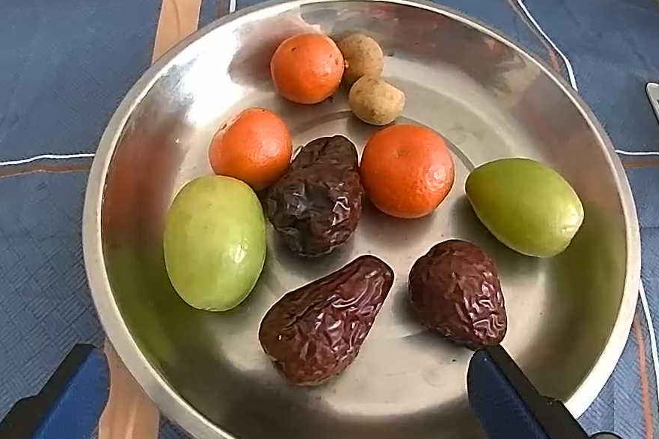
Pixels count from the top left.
Measure the width of the tangerine at (406, 168) from the image.
~38 millimeters
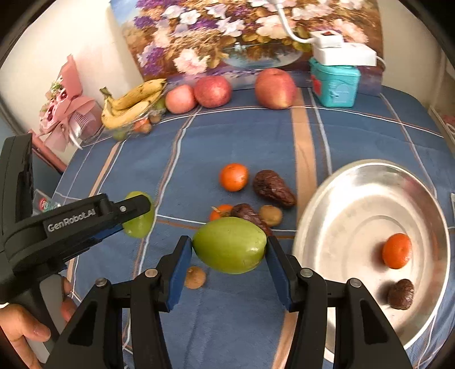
Measure the width of the green fruit at (231, 245) from the image.
~49 millimeters
